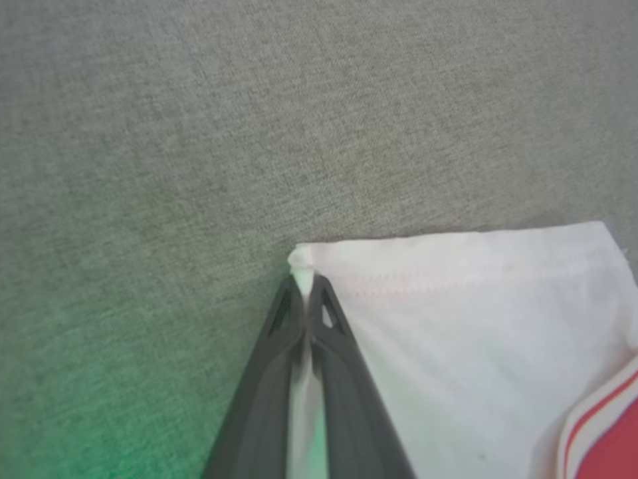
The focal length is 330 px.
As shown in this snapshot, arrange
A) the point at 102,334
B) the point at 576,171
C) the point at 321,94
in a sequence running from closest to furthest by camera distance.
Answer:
the point at 102,334 → the point at 321,94 → the point at 576,171

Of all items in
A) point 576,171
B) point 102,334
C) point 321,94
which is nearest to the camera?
point 102,334

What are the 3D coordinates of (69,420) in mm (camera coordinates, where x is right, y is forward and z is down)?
(-72, 91, 52)

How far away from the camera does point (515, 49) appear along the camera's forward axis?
0.160 m

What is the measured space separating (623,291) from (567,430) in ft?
0.228

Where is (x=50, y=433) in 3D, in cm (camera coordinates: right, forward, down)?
(-7.7, 8.9, 5.6)

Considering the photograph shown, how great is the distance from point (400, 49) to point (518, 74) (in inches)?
2.60

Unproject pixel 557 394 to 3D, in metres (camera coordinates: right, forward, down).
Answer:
(0.097, 0.133, 0.063)

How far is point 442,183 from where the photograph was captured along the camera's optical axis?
0.135 meters

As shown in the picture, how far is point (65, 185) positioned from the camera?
9.6 cm

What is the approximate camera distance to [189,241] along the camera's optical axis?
0.341 ft

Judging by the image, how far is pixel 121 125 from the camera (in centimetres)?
10.3

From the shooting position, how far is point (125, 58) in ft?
0.347

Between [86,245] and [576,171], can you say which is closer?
[86,245]

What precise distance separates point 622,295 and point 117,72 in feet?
0.742

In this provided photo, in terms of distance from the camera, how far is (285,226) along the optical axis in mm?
113

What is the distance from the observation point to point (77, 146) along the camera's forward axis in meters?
0.098

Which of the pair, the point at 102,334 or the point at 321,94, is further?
the point at 321,94

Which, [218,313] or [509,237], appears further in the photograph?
[509,237]

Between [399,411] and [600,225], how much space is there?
13.3 cm

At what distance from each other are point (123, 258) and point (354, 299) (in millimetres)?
75

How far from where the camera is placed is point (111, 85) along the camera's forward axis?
0.339ft

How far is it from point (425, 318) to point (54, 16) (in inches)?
6.51
